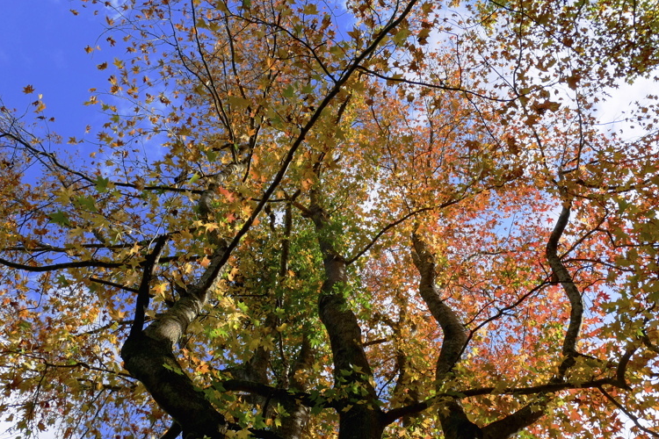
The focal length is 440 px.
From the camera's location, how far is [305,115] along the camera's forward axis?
602 centimetres

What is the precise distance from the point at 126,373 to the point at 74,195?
8.35 feet

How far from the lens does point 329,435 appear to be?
30.4ft

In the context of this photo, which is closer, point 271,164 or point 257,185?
point 257,185

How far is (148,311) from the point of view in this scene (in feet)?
16.2

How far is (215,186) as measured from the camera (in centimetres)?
731

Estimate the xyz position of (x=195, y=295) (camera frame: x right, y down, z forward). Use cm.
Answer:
(-170, 97, 559)

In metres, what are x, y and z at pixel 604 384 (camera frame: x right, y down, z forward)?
(3.05, 1.83, 4.78)

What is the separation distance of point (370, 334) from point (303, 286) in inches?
91.0

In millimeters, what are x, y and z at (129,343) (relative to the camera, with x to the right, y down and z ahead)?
(-2046, 1275, 4518)

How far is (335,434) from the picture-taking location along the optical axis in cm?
945

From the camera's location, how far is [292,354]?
1056cm

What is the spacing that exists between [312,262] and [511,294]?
4.78 m

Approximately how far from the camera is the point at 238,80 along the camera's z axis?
24.6 ft

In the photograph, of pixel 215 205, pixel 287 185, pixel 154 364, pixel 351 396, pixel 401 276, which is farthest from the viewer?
pixel 401 276

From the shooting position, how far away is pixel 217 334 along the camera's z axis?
19.3 feet

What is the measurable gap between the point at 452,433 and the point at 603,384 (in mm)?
1925

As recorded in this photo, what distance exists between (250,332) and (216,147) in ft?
12.8

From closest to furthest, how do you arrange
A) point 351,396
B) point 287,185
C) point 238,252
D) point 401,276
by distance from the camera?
point 351,396 < point 287,185 < point 238,252 < point 401,276

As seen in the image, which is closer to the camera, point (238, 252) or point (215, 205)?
point (215, 205)

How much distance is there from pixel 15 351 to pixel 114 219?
254 cm

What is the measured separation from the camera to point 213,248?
5704 mm

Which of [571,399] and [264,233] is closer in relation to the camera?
[571,399]
